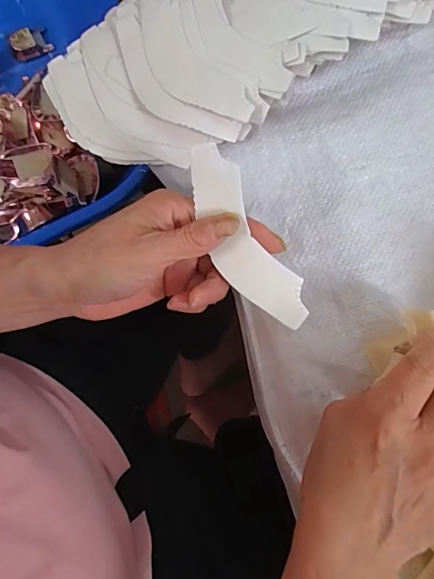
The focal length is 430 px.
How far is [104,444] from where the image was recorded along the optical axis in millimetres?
358

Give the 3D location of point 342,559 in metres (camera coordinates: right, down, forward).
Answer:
(0.059, 0.122, 0.213)

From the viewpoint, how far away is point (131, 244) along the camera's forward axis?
0.239 m

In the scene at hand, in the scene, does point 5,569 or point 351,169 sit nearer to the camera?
point 5,569

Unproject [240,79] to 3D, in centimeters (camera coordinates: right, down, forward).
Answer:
(1.6, -14.2, 27.5)

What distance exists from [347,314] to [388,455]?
110mm

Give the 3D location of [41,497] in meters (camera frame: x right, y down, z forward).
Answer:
(-0.100, 0.117, 0.273)

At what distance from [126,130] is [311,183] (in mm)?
139

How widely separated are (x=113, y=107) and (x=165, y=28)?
0.217ft

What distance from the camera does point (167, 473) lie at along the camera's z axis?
50.0 cm

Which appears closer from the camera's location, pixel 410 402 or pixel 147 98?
pixel 410 402

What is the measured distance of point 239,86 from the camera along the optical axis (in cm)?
27.5

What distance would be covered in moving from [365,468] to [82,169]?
387mm

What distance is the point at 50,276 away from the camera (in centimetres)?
25.0

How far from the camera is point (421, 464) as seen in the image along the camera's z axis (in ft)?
0.648

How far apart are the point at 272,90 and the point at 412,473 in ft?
0.768

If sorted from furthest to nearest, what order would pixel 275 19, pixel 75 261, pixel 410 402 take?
pixel 275 19
pixel 75 261
pixel 410 402

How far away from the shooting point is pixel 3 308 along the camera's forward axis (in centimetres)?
27.4

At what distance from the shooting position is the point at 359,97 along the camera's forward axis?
0.305m

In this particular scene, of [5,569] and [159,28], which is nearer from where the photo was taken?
[5,569]

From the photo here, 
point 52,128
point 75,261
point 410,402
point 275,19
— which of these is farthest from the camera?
point 52,128

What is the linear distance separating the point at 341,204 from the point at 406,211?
48 millimetres

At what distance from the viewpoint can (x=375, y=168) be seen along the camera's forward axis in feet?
0.988
